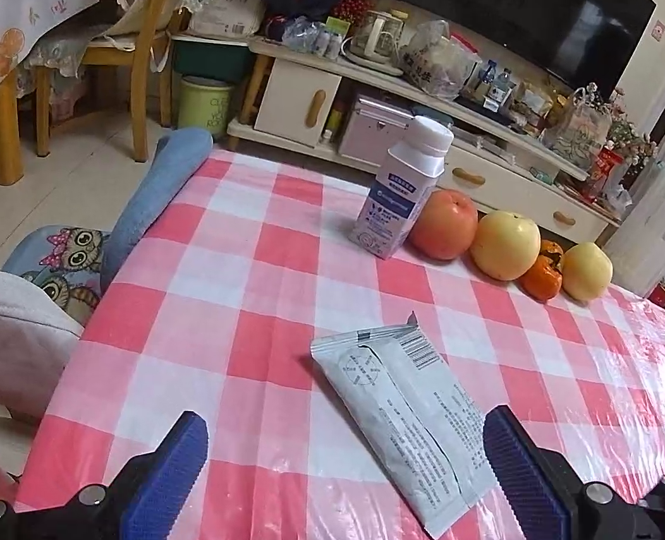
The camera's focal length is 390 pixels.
Estimate the distance from the camera to the checked worktop at 250,340. Report lengths in cm. Number only.

25

Quick one: depth of the spot at pixel 140,19? Report lengths in cm. Number only.

89

Judge whether the spot at pixel 536,229 lies more than 96 cm away from the camera.

no

